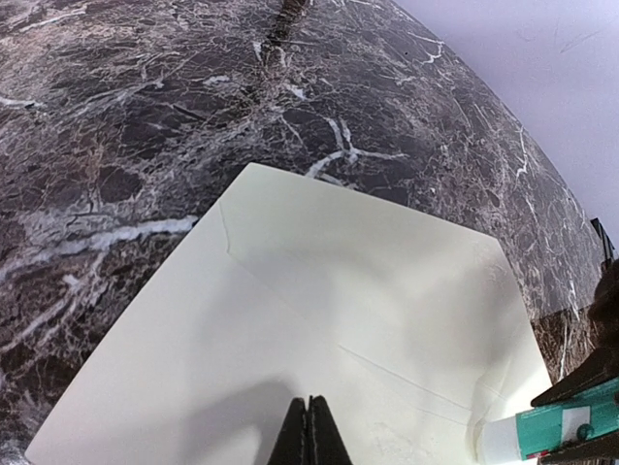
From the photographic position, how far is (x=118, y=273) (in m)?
0.092

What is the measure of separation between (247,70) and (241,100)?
0.095 feet

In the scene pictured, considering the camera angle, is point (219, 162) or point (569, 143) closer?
point (219, 162)

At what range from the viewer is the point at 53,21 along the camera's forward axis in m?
0.123

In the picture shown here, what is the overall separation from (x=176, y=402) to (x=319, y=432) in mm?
42

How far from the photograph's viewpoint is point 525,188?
0.935 feet

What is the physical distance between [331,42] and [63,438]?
0.282m

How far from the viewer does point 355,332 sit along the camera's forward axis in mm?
120

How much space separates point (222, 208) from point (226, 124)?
1.79 inches

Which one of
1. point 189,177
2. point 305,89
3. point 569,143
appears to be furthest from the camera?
point 569,143

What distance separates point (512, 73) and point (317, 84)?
0.440m

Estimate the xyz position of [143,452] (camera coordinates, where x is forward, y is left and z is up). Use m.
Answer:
(0.070, 0.046, -0.061)

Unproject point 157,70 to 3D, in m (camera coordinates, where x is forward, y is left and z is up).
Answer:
(0.139, 0.075, 0.080)

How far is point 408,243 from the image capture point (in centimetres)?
15.6

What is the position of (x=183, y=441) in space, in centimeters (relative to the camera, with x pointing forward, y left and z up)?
(7.7, 3.5, -5.9)

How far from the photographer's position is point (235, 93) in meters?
0.154

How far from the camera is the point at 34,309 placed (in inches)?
2.90

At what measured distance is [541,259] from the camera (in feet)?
0.764

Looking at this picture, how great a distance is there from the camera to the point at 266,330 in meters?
0.105

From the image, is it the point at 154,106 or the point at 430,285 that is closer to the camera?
the point at 154,106

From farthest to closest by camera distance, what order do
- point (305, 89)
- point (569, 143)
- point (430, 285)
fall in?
point (569, 143) → point (305, 89) → point (430, 285)

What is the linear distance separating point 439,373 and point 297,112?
14.5 centimetres

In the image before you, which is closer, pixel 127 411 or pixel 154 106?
pixel 127 411
